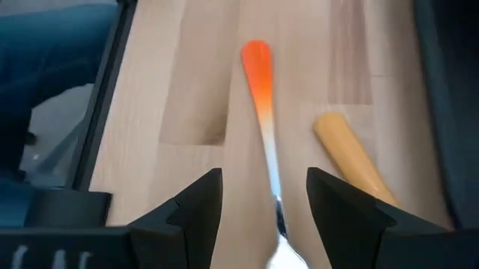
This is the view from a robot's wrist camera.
The forward offset of the fork at column 257, row 82 from the gripper's fingertips along the gripper's pointing direction is 75 millimetres.
The gripper's vertical error to the fork at column 257, row 82, expressed in its own frame, is 31 millimetres up.
